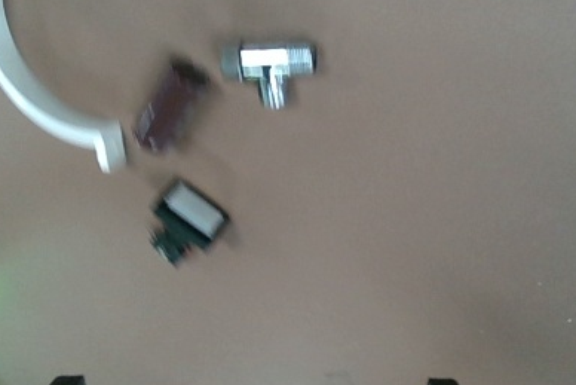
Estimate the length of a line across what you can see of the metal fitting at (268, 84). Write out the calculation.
Actual span ≈ 3.9 cm
Edge pixels: (268, 43), (268, 107)
Span in pixels = 107 - 43 = 64 px
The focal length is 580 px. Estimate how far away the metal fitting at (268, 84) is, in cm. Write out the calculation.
Depth = focal length * actual span / span in pixels = 580 * 3.9 / 64 = 35.3 cm
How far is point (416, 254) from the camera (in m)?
0.403
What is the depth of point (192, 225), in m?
0.404
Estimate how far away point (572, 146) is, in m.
0.342
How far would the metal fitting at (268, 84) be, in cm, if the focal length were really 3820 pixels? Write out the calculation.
Depth = focal length * actual span / span in pixels = 3820 * 3.9 / 64 = 232.8 cm
